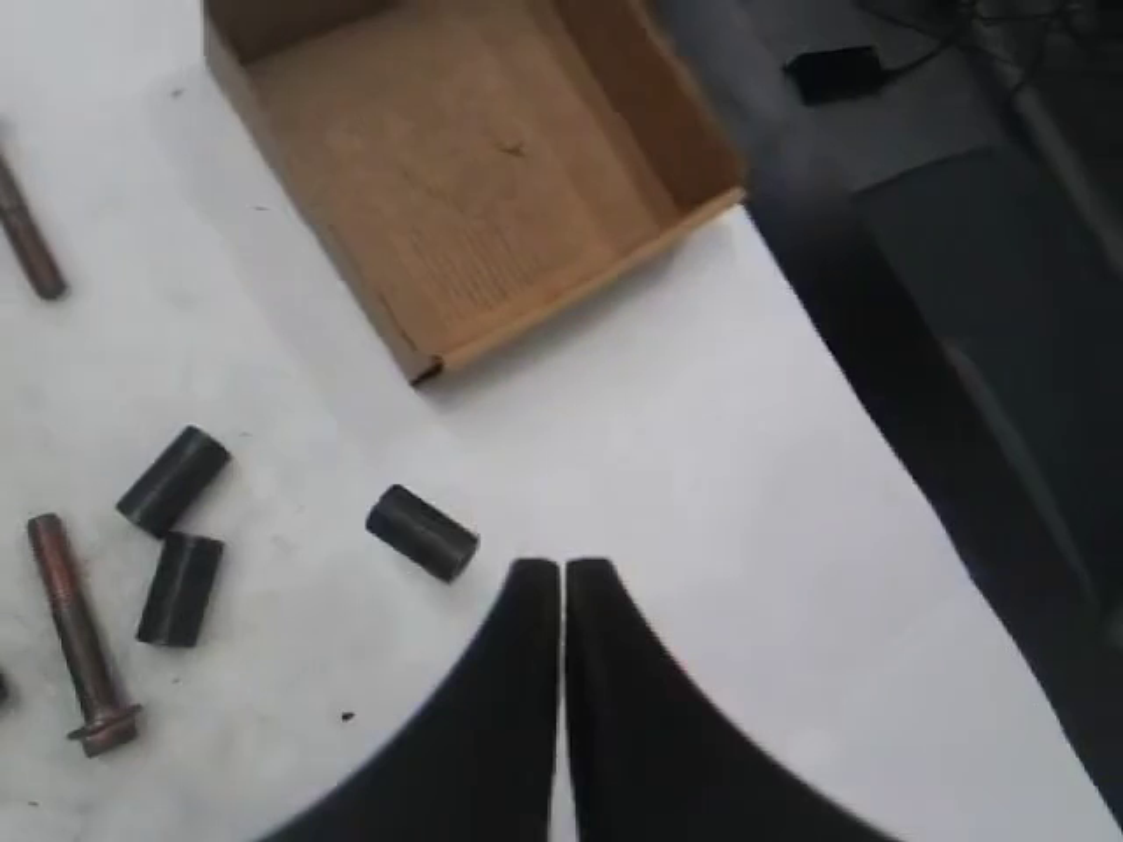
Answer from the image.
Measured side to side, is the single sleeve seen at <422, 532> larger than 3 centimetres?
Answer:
No
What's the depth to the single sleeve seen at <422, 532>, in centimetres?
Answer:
29.9 centimetres
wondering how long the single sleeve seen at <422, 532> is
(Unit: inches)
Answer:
1.5 inches
